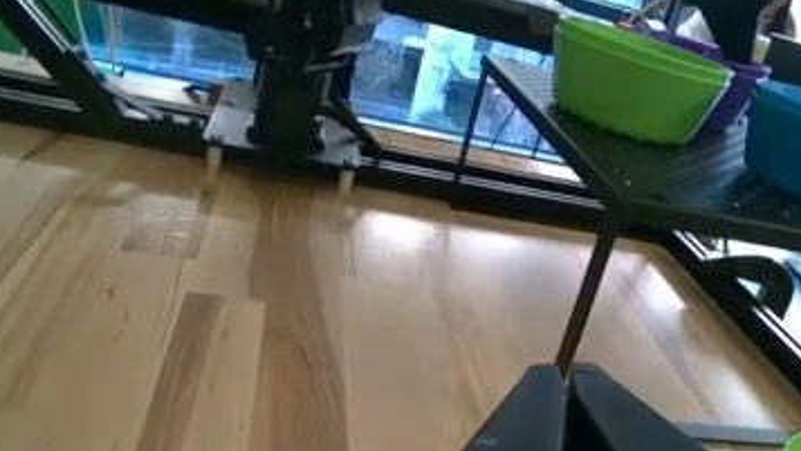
Question: To centre the green bowl seen at column 645, row 95 in the frame, would a right or left pan of the camera help?
Answer: Right

Question: If someone blew on the green bowl seen at column 645, row 95 from the side facing the middle of the photo, which way would it drift in the image, right or left?
Answer: Right

